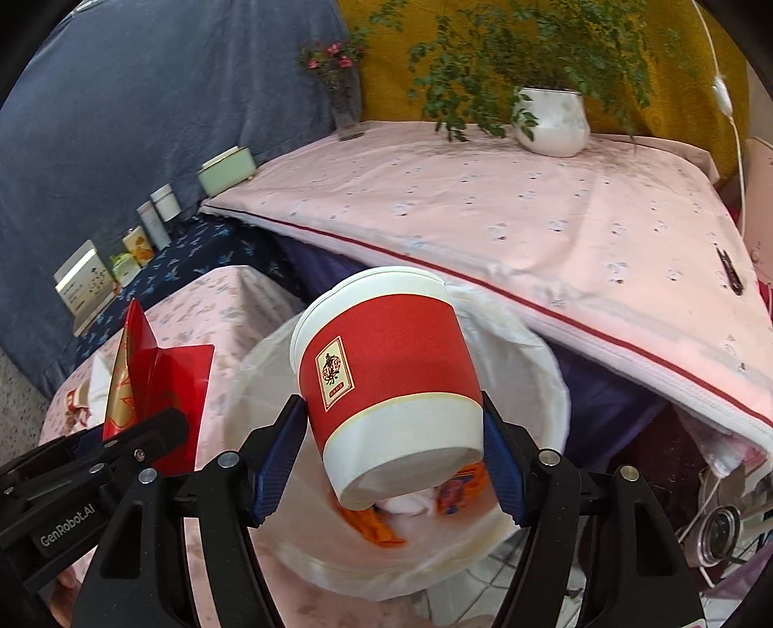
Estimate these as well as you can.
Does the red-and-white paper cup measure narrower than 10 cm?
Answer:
yes
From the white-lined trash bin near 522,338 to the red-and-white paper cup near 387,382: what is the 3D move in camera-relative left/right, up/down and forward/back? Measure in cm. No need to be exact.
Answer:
left by 10 cm, down by 1 cm, back by 11 cm
